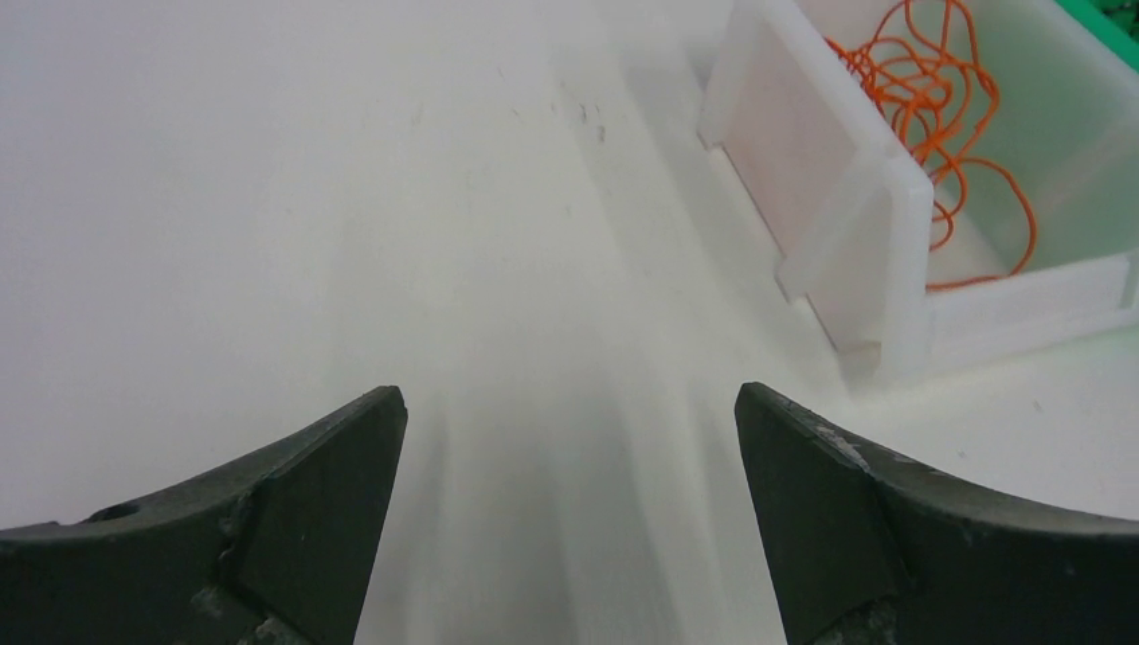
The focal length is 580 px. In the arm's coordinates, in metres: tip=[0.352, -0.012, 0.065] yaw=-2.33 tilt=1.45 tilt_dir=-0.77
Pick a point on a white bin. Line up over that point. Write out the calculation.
White bin: pixel (836, 182)
Going straight down, the gripper lands at: (564, 469)
Error right in the picture ≈ 0.091 m
Error up in the picture ≈ 0.082 m
Picture right, in the arm's axes = (cos(yaw), sin(yaw)) = (cos(-2.33), sin(-2.33)) = (-0.688, -0.725)
Picture up, in the arm's axes = (-sin(yaw), cos(yaw)) = (0.725, -0.688)
Move = error right · picture right + error up · picture up = 0.091 · (-0.688, -0.725) + 0.082 · (0.725, -0.688) = (-0.003, -0.122) m
Goal = tip + move = (0.352, -0.012) + (-0.003, -0.122) = (0.349, -0.134) m
Length of the move = √((-0.003)² + (-0.122)²) = 0.122 m
Lined up before the move (within 0.02 m)? 0.122 ≥ 0.02, so no
